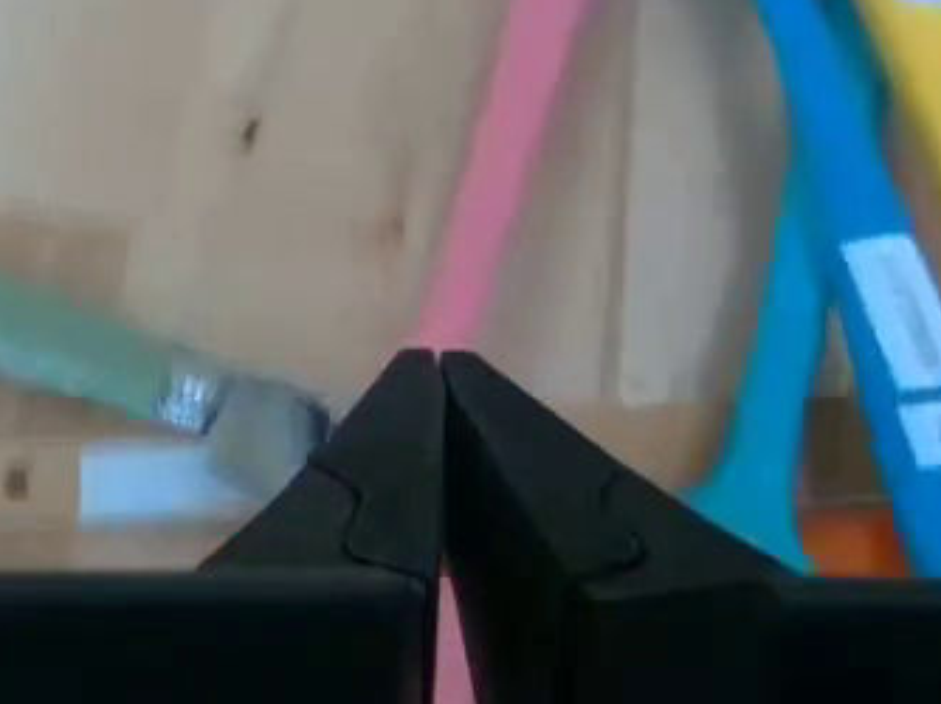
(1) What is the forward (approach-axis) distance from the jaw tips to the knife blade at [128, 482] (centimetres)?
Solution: It's 3.7 cm.
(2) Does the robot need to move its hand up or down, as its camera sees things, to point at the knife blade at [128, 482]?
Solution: It's down.
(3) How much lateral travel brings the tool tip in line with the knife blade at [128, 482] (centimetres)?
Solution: My estimate is 5.0 cm to the left.
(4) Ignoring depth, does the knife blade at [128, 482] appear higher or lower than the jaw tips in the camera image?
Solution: The knife blade at [128, 482] is lower in the camera image.
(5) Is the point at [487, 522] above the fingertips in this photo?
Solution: No.
